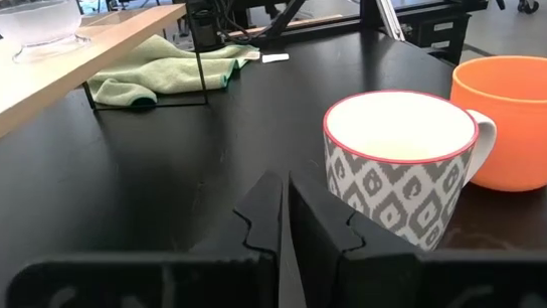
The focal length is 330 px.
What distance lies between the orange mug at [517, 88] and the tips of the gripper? Roughly 279mm
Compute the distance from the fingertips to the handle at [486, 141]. Roughly 170mm
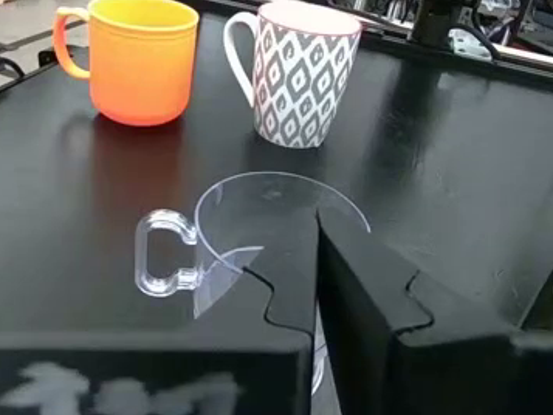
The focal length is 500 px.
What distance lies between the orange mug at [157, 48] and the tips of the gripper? Roughly 291mm
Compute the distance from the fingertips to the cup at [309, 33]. Roughly 273mm
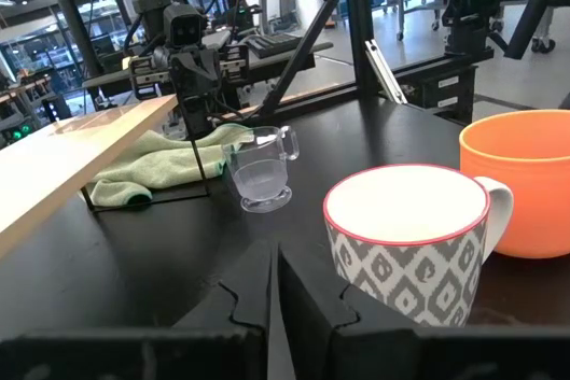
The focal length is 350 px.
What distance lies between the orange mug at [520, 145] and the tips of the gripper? Roughly 280mm
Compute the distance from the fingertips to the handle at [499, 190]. Roughly 167mm
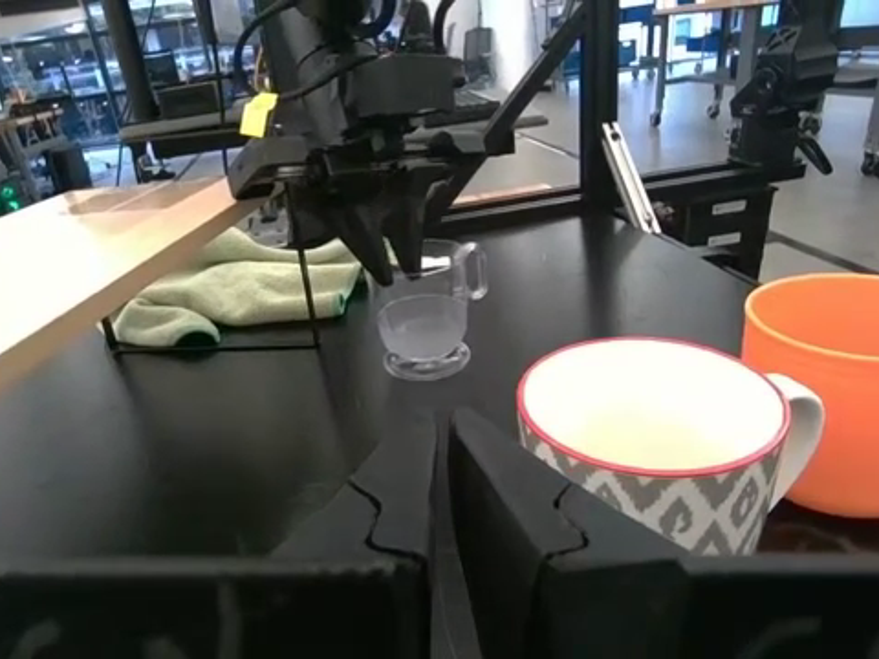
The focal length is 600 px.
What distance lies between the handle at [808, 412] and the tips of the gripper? Roughly 174mm
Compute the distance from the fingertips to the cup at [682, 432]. Roughly 106mm
